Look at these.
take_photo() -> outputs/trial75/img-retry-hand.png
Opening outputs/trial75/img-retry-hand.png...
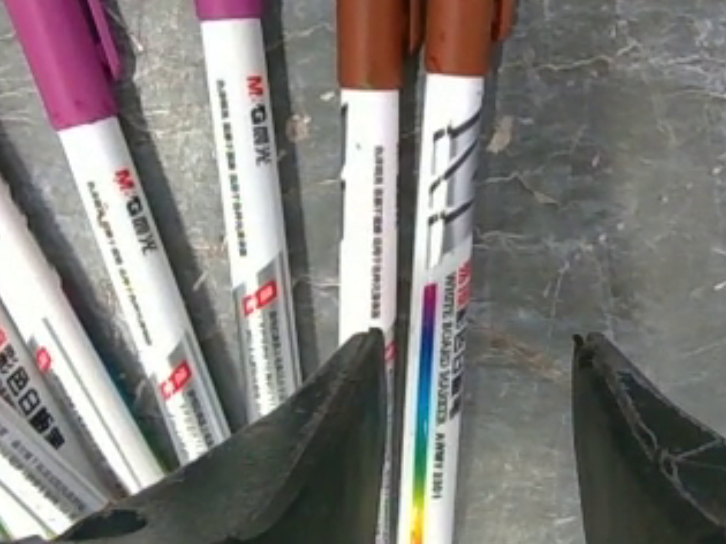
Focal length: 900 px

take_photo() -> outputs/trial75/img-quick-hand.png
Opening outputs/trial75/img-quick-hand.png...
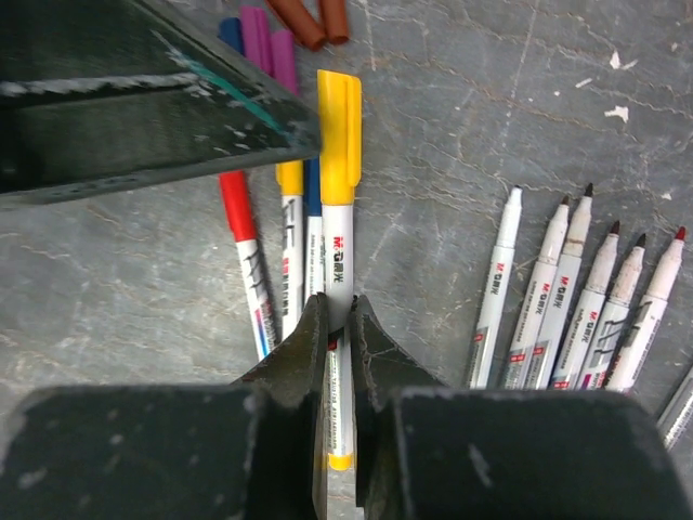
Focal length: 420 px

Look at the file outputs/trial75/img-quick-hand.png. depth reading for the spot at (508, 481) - 30 mm.
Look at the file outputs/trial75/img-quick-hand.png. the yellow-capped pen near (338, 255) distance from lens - 136 mm.
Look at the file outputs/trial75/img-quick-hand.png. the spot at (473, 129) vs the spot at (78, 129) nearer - The spot at (78, 129).
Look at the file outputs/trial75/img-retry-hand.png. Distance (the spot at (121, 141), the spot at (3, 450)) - 57 mm.
